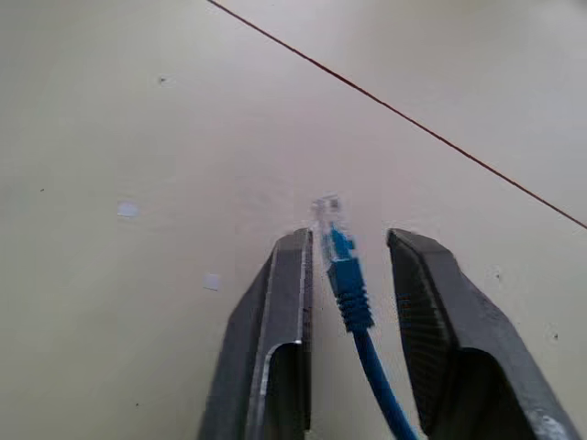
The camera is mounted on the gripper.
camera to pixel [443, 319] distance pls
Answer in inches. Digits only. 2.5
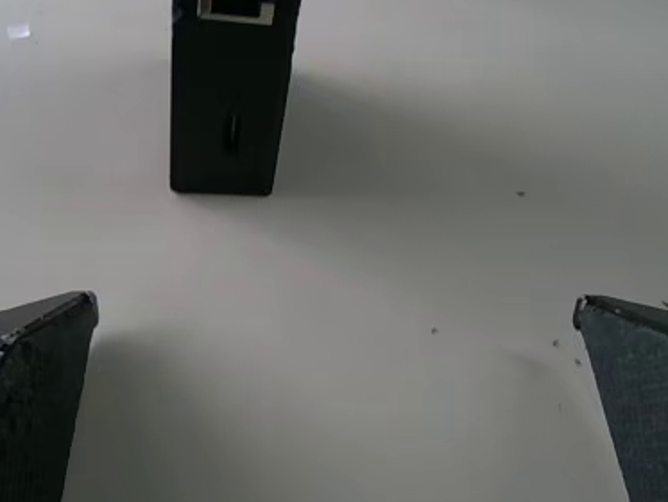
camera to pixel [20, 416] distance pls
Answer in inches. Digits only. 2.8
